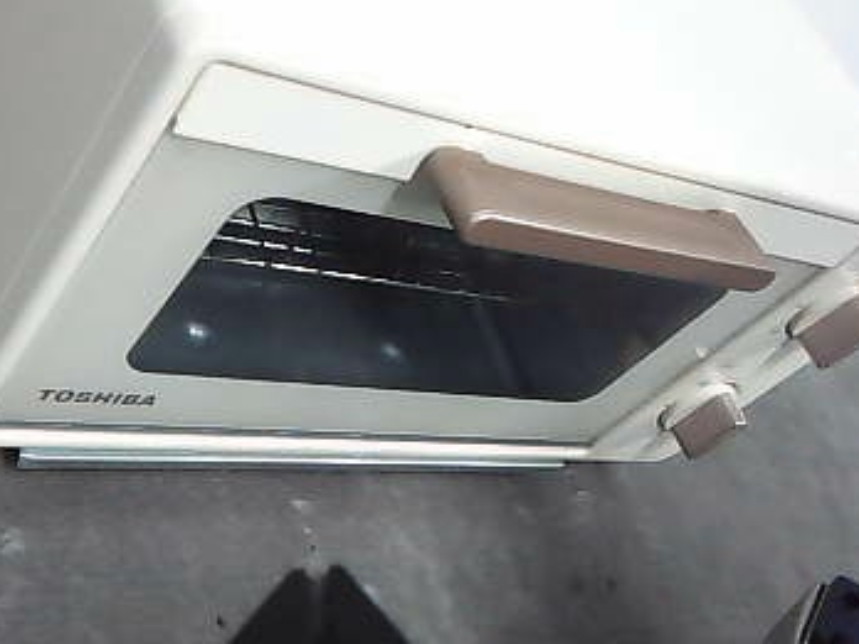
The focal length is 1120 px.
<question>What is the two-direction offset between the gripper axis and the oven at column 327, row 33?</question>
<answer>right 0.1 centimeters; up 4.3 centimeters</answer>
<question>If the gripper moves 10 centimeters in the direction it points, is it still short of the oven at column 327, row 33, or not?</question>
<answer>yes</answer>
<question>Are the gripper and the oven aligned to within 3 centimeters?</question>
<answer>no</answer>
